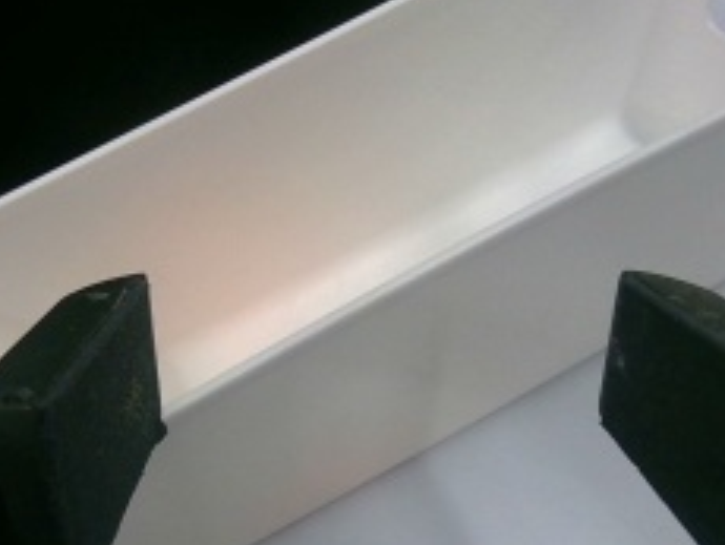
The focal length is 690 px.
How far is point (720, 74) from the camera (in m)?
0.232
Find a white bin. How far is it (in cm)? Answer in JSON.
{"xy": [382, 215], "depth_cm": 26.5}
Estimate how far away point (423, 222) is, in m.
0.273
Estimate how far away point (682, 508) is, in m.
0.088
